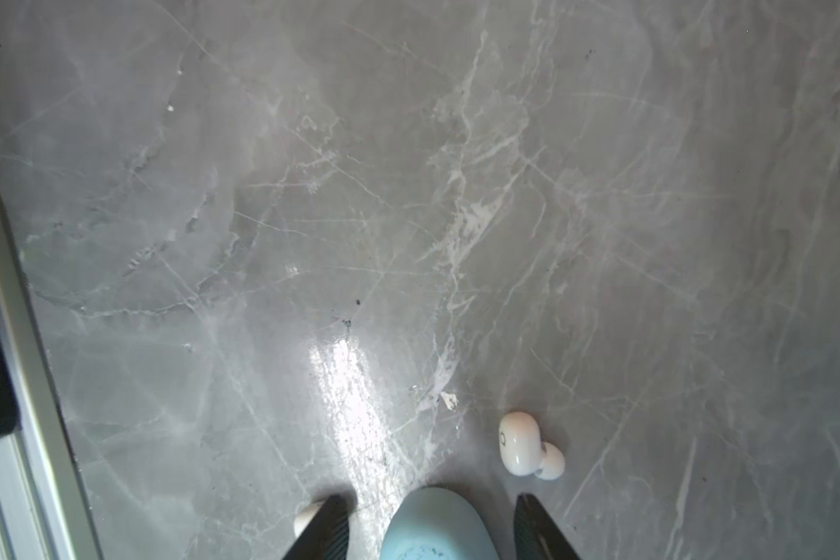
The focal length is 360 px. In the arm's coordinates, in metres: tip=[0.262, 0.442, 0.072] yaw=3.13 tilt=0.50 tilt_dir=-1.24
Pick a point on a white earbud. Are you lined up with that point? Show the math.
White earbud: at (529, 456)
Where the gripper would land: (451, 438)
Error right in the image ≈ 0.030 m
Error up in the image ≈ -0.001 m
Image right, in the arm's axes = (cos(yaw), sin(yaw)) = (cos(3.13), sin(3.13)) = (-1.000, 0.012)
Image up, in the arm's axes = (-sin(yaw), cos(yaw)) = (-0.012, -1.000)
Move = error right × image right + error up × image up = 0.030 × (-1.000, 0.012) + (-0.001) × (-0.012, -1.000) = (-0.030, 0.001) m
Target = tip + move = (0.262, 0.442) + (-0.030, 0.001) = (0.232, 0.443) m
Distance to move = √((-0.030)² + 0.001²) = 0.030 m
Lined up (within 0.02 m)? 0.030 ≥ 0.02, so no
